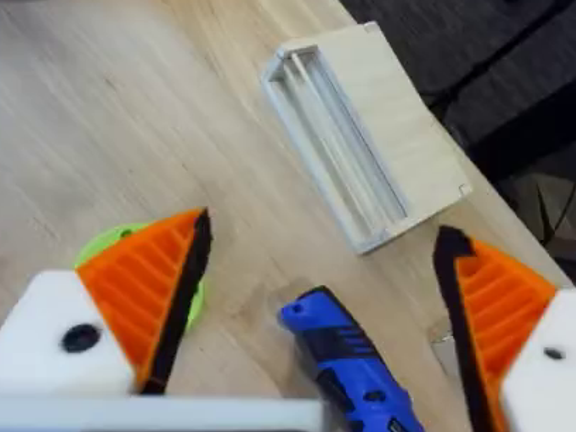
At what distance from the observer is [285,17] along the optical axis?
1.661 ft

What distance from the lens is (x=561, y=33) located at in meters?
2.288

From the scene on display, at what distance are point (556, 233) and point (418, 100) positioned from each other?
1.442m

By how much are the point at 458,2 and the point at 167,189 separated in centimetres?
200.6

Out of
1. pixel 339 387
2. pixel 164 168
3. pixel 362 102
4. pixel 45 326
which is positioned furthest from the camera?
pixel 362 102

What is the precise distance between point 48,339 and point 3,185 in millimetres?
283

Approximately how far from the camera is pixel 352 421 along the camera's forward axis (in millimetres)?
375

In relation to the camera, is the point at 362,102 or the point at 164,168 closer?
the point at 164,168

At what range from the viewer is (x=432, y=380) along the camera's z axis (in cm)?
43.8

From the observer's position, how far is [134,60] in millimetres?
429

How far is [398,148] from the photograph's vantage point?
0.436m

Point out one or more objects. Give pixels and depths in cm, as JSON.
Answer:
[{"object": "blue pen-shaped screwdriver", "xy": [357, 380], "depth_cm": 36.9}]

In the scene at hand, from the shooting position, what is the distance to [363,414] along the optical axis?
0.365 metres

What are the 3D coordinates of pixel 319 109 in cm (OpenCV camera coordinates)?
(2.8, -9.5, 45.7)

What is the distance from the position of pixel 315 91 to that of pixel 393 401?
0.862ft

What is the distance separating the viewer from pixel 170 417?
0.306 ft

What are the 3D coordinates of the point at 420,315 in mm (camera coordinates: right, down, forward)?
(117, 88, 454)

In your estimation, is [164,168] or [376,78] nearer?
[164,168]
